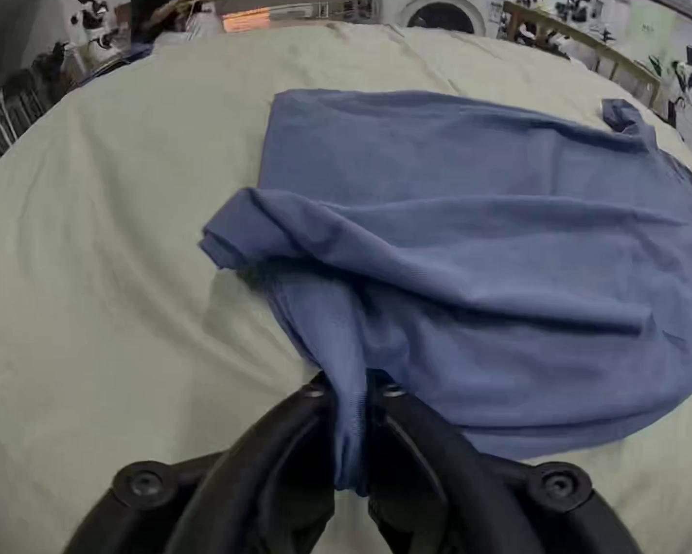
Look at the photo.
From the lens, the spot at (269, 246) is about 14.8 centimeters away.
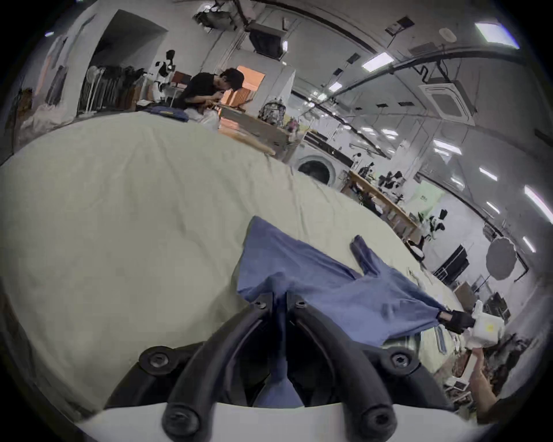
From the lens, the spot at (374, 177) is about 616.6 centimeters away.
